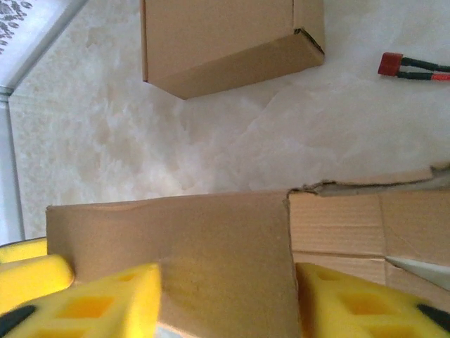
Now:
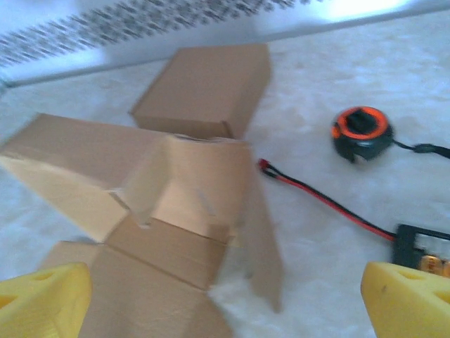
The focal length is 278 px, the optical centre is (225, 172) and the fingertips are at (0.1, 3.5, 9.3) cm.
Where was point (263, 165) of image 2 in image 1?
[396, 65]
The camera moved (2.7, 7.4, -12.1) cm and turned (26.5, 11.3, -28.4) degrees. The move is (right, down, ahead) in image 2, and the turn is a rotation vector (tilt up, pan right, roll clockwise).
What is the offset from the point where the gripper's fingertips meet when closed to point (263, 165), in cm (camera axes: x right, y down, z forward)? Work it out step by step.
Match in image 1: (396, 65)
Lens distortion: small
Corrected for the turn = (396, 65) rotated by (-26.5, -11.3, 28.4) degrees = (325, 269)
Shift in y = 269 − 165 = 104 px
Pixels from centre = 269 − 172 = 97 px
Depth = (focal length × move down − pixels from centre × move ahead) / shift = (278 × 7.4 − 97 × (-12.1)) / 104 = (2057.2 − (-1173.7)) / 104 = 3230.9 / 104 = 31.1 cm
Right of the camera = (x − centre x) × depth / focal length = (263 − 225) × 31.1 / 278 = 4.3 cm
Down from the camera = (y − centre y) × depth / focal length = (165 − 172) × 31.1 / 278 = -0.8 cm
From the fingertips = (right, down, depth) − fingertips = (4.3, -0.8, 31.1) − (0.1, 3.5, 9.3) = (4.2, -4.3, 21.8) cm
Between the fingers? no
